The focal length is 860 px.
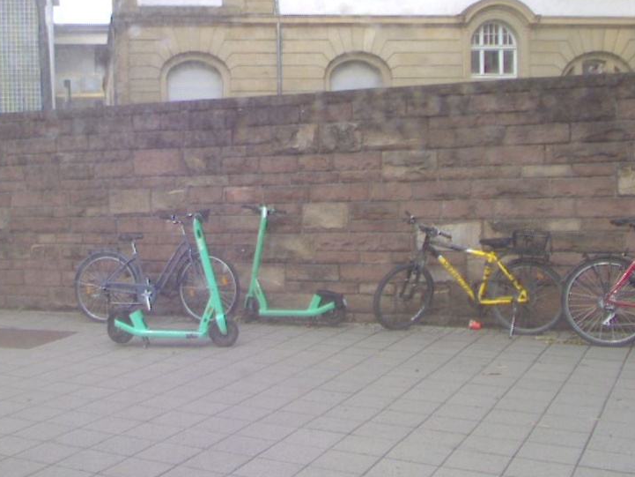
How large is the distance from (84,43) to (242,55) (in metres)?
30.9

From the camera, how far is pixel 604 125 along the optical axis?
8.24 meters

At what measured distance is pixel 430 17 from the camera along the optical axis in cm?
2512

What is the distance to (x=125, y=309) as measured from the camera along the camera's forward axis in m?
7.66

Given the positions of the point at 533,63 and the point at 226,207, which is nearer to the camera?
the point at 226,207

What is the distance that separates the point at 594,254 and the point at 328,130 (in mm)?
2690

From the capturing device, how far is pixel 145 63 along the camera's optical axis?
23.2 metres

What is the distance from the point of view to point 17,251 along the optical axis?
32.0 ft

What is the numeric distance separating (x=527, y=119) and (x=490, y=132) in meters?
0.34

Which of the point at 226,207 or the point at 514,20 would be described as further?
the point at 514,20

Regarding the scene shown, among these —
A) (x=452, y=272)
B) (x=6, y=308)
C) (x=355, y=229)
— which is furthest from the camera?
(x=6, y=308)

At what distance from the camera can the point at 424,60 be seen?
995 inches

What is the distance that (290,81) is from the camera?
2430 centimetres

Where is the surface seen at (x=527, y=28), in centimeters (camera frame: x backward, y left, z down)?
(-2597, -589, -581)

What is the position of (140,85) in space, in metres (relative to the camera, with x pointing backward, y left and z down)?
(-23.18, 4.84, -4.04)

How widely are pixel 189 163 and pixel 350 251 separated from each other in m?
1.94

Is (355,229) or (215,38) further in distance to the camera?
(215,38)

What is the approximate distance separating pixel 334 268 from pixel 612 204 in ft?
8.45

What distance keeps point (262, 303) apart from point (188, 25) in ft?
53.2

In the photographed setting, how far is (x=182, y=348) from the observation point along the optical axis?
7.63m

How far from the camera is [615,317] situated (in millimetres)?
7638

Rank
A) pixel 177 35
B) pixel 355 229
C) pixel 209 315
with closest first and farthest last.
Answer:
pixel 209 315 → pixel 355 229 → pixel 177 35

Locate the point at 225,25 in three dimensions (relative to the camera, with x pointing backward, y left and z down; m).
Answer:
(-23.68, 2.55, -5.68)
